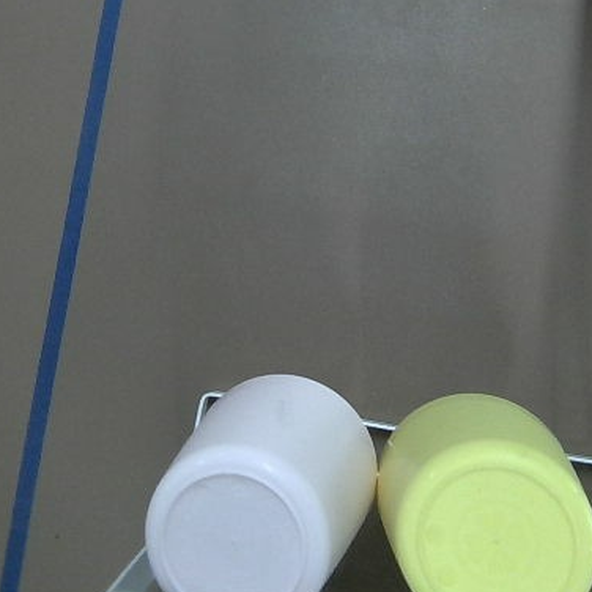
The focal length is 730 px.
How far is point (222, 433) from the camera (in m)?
0.231
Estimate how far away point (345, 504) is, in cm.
23.2
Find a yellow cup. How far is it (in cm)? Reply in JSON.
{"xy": [487, 514], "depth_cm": 21.0}
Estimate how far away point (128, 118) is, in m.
0.396
